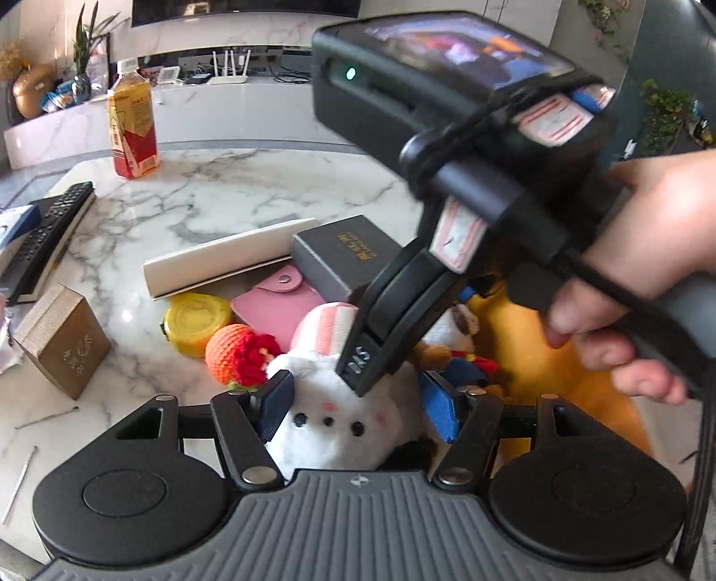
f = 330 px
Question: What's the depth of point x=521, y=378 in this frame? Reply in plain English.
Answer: The z-distance from the camera to point x=521, y=378 is 165mm.

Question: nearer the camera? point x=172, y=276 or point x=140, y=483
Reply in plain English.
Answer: Of point x=140, y=483 and point x=172, y=276, the one nearer the lens is point x=140, y=483.

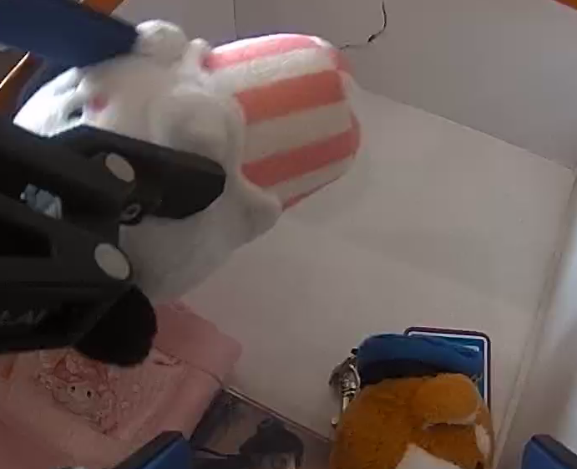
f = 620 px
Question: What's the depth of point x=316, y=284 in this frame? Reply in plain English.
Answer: The z-distance from the camera to point x=316, y=284 is 299mm.

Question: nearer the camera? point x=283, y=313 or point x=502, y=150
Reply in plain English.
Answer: Of point x=502, y=150 and point x=283, y=313, the one nearer the lens is point x=283, y=313.

